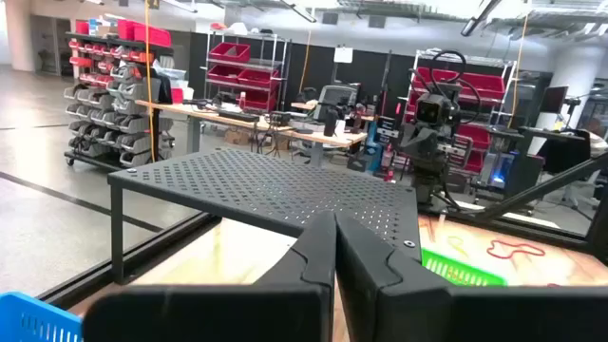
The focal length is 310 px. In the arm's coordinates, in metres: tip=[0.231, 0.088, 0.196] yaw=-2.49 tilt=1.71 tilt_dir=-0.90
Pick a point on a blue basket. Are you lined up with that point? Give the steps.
Blue basket: pixel (34, 322)
Spot straight below the gripper: below the image
Offset right in the image ~ -0.215 m
Offset up in the image ~ 0.112 m
Image right, in the arm's axes = (cos(yaw), sin(yaw)) = (cos(-2.49), sin(-2.49)) = (-0.795, -0.606)
Image up, in the arm's axes = (-sin(yaw), cos(yaw)) = (0.606, -0.795)
Move = offset right * image right + offset up * image up = -0.215 * (-0.795, -0.606) + 0.112 * (0.606, -0.795) = (0.239, 0.041) m
Target = tip + move = (0.231, 0.088) + (0.239, 0.041) = (0.470, 0.129) m
Distance to move = sqrt(0.239**2 + 0.041**2) = 0.242 m
Lined up (within 0.02 m)? 0.242 >= 0.02, so no
